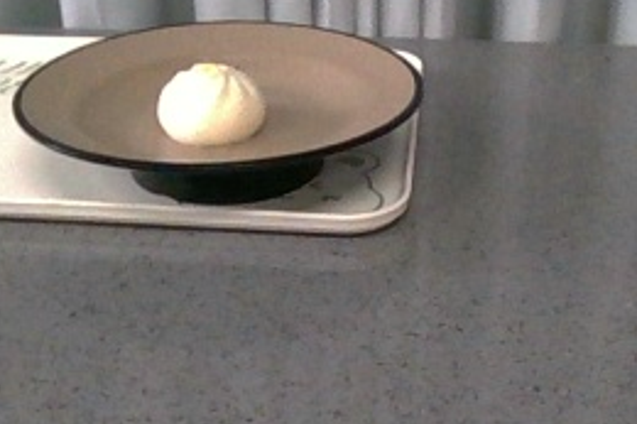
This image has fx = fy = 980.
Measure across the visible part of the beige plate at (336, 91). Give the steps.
Physical size ≈ 21.7 cm
Edge pixels: (15, 96), (420, 96)
Size in the image = 420 − 15 = 405 px
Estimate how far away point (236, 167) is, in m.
0.444
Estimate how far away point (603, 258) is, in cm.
47.8
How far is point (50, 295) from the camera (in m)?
0.442
